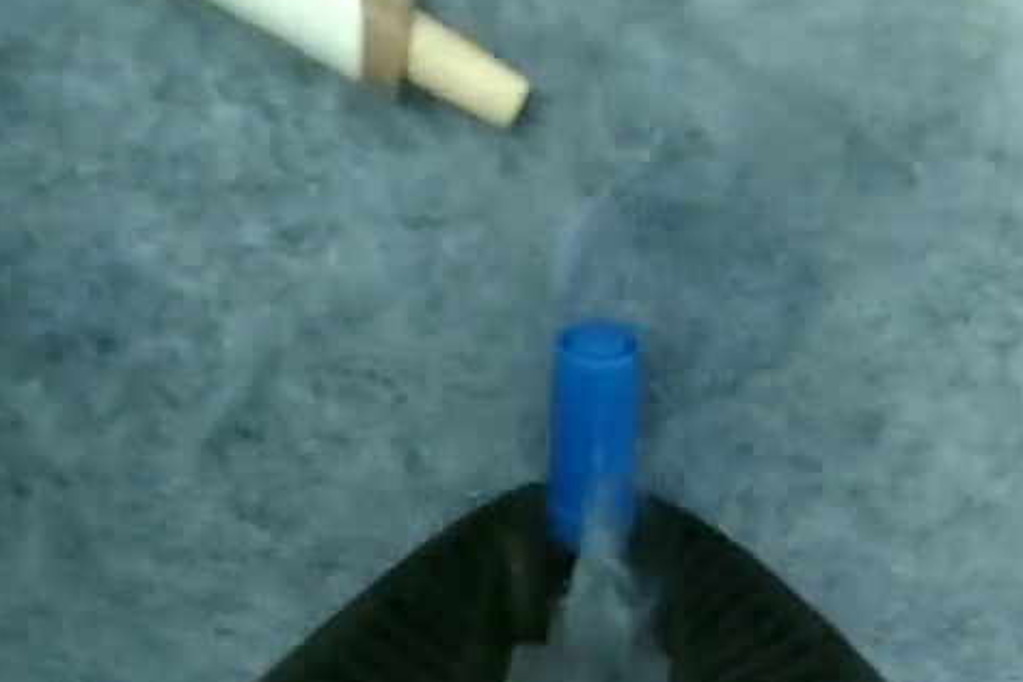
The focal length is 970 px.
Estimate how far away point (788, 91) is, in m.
0.095
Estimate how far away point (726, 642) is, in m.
0.100
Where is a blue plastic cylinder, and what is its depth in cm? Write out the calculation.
Position in the image: (596, 402)
Endpoints: (591, 515), (599, 321)
Span in the image = sqrt((599 - 591)**2 + (515 - 321)**2) = 194 px
Real span ~ 2.2 cm
Distance = focal length * real span / span in the image = 970 * 2.2 / 194 = 11.0 cm
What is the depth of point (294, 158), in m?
0.103
